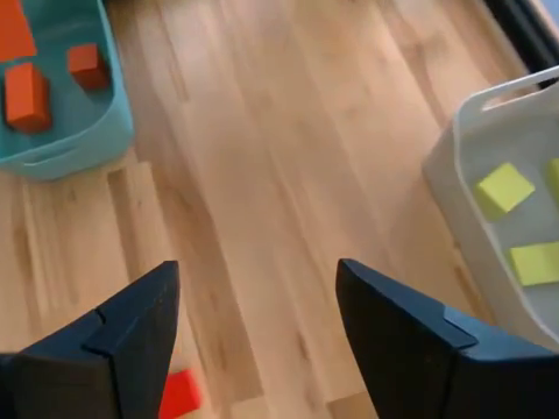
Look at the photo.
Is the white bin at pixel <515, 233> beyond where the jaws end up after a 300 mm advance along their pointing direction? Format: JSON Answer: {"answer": false}
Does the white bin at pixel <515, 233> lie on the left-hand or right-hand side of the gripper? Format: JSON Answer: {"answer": "right"}
